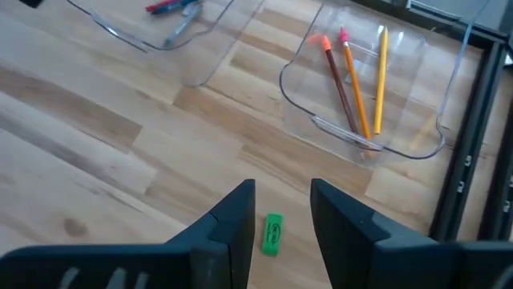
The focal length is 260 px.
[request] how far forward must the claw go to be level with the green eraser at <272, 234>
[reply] 164 mm
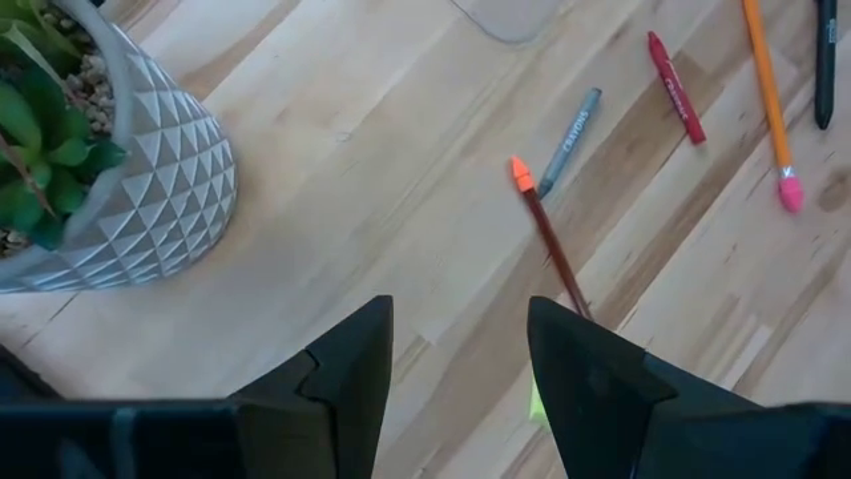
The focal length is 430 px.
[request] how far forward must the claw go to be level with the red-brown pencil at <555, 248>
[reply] 176 mm
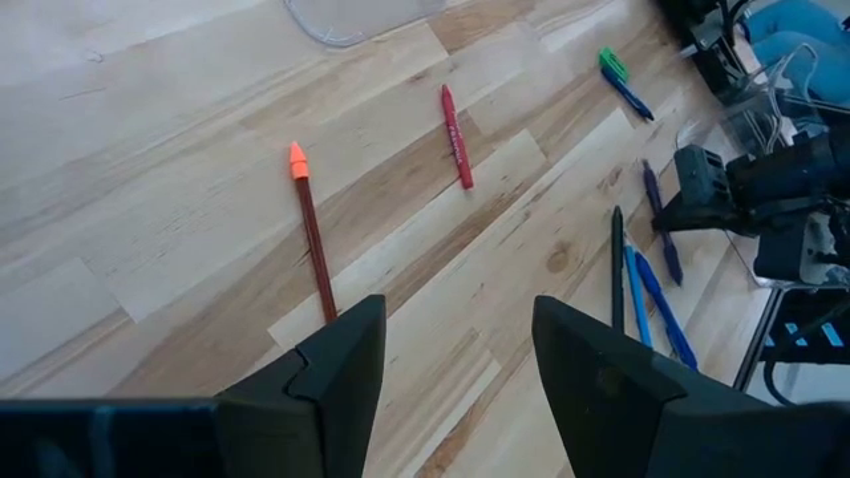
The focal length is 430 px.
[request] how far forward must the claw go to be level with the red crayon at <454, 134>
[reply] 257 mm
